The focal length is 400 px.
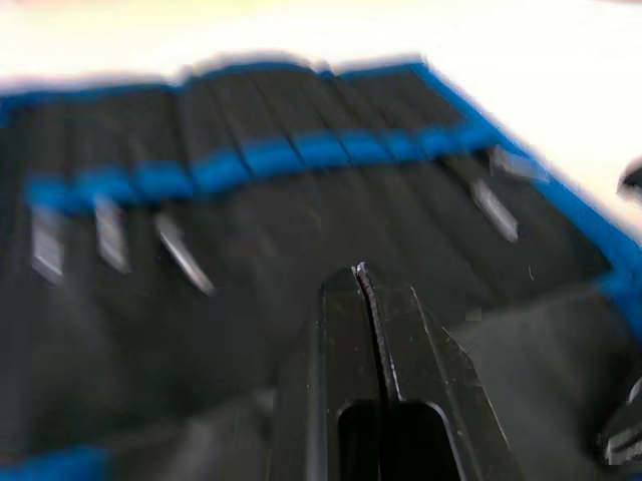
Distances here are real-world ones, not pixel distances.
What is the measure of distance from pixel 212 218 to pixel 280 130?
2.22 inches

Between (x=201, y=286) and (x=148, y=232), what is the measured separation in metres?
0.027

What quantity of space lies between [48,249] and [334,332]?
3.81 inches

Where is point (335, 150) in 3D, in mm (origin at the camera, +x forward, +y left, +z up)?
(166, -6, 38)

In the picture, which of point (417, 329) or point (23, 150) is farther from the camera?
point (23, 150)

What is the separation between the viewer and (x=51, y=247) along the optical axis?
0.116 metres

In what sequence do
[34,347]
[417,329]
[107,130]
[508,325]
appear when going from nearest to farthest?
[417,329] < [34,347] < [508,325] < [107,130]

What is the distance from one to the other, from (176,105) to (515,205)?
0.505 ft

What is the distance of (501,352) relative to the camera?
11.5cm

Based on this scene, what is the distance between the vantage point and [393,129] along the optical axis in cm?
18.4

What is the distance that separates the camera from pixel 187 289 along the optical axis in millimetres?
116

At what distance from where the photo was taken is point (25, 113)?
0.160 metres

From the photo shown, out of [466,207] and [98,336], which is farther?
[466,207]

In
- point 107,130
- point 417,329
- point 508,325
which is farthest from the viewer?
point 107,130

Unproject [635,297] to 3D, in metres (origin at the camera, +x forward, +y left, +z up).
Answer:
(0.135, -0.109, -0.020)

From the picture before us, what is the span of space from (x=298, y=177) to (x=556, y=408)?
113mm

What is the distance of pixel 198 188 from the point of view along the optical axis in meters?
0.144

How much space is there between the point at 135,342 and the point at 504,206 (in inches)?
5.60

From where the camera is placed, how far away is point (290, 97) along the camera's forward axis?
0.631 feet

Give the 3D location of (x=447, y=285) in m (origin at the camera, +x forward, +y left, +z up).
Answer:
(0.130, -0.042, -0.015)

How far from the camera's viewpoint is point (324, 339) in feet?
0.215

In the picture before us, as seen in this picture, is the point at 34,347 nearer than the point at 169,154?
Yes

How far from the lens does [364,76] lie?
0.228m
